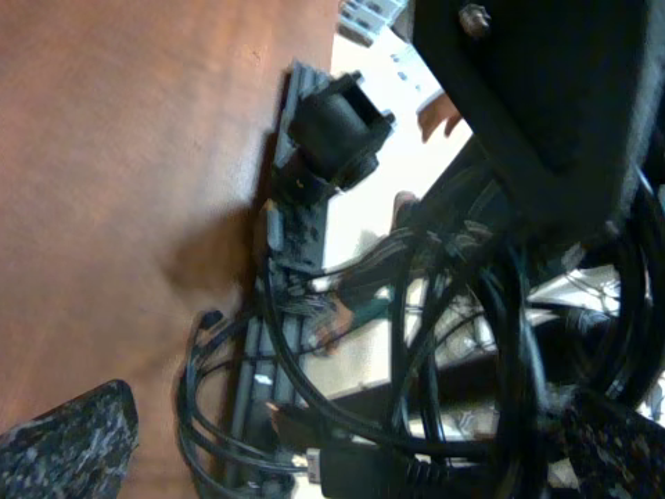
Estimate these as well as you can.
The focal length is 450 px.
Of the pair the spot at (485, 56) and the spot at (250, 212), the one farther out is the spot at (250, 212).
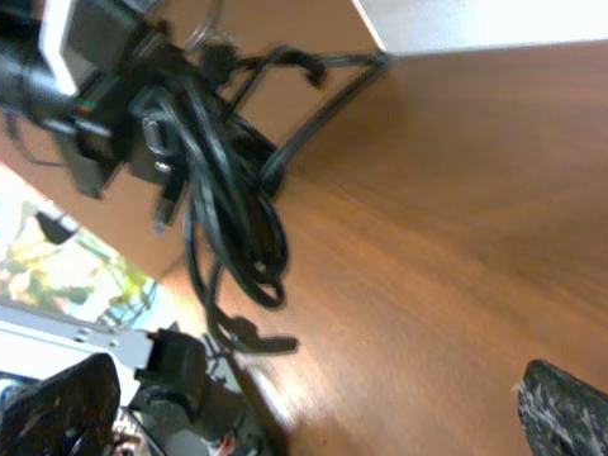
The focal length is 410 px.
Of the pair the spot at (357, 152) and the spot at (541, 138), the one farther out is the spot at (357, 152).
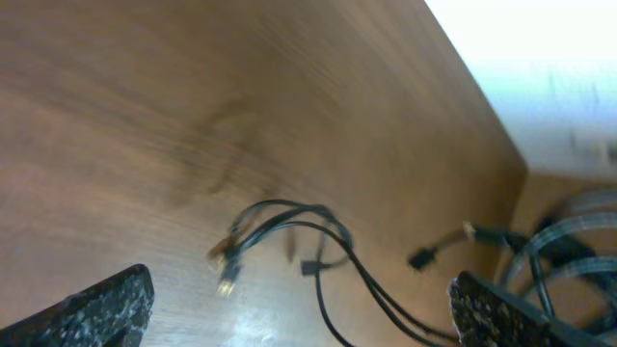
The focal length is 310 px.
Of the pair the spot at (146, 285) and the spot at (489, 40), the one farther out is the spot at (489, 40).
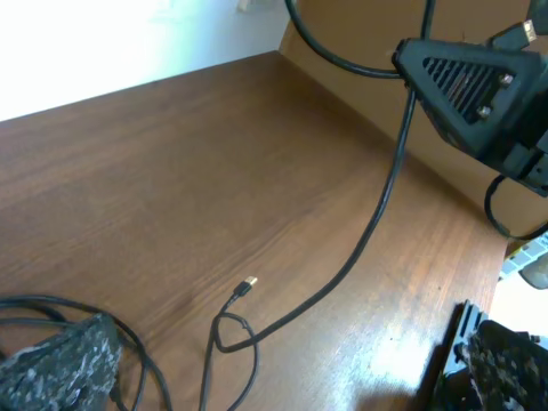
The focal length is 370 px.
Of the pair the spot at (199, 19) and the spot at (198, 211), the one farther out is the spot at (199, 19).
